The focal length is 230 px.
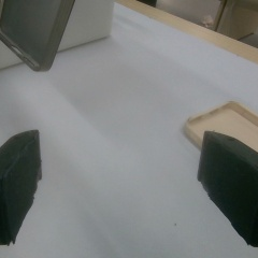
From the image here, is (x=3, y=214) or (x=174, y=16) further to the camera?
(x=174, y=16)

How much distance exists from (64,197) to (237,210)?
0.499 feet

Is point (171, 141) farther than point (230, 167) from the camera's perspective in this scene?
Yes

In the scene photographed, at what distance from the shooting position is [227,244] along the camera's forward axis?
18.5cm

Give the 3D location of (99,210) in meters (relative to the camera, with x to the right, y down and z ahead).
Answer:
(-0.025, 0.068, 0.193)

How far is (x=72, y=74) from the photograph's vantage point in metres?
0.327

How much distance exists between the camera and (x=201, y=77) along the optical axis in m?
0.342

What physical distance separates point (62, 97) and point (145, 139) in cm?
12.0

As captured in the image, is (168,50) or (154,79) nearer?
(154,79)

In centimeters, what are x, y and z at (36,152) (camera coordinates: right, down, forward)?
(-3.6, 0.9, 8.7)

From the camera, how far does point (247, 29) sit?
2.048 m

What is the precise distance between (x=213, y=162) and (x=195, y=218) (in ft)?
0.400

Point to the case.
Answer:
(30, 29)

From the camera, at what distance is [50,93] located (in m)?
0.294

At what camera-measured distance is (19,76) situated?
313 mm

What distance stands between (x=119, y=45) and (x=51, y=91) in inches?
6.26

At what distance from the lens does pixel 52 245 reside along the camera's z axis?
169mm

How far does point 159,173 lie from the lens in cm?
22.4
